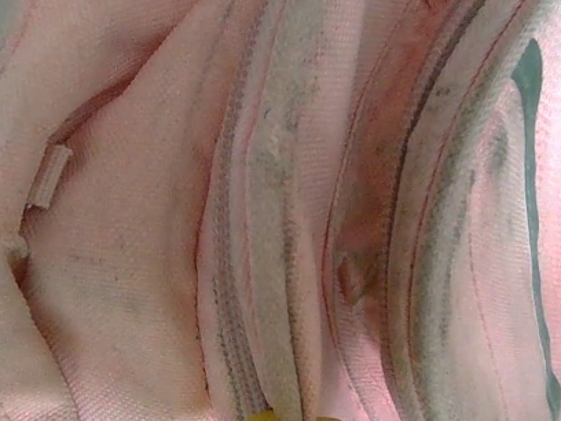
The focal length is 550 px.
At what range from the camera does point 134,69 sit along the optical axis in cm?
11.9

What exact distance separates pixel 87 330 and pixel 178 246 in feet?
0.081

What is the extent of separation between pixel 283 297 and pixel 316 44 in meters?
0.042

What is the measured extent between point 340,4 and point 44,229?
0.072 m

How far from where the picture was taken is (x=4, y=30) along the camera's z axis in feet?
0.345

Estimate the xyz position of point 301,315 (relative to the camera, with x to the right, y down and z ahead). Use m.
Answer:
(0.003, 0.017, 0.087)

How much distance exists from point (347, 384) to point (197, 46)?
74 mm

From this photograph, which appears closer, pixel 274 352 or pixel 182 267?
pixel 274 352

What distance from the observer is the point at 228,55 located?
108 mm

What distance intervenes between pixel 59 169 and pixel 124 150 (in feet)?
0.045

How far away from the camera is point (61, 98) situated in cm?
11.0

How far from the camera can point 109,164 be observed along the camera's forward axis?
112 millimetres

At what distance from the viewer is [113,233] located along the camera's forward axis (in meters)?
0.110

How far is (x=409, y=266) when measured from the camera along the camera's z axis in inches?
4.08

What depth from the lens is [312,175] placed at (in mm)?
93

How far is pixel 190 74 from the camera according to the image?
0.110 m

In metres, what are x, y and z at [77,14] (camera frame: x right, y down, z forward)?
(-0.040, -0.039, 0.110)

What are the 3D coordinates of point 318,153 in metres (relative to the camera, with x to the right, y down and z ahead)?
(0.006, -0.010, 0.093)

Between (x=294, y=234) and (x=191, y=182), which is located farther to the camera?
(x=191, y=182)

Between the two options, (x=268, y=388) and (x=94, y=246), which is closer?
(x=268, y=388)
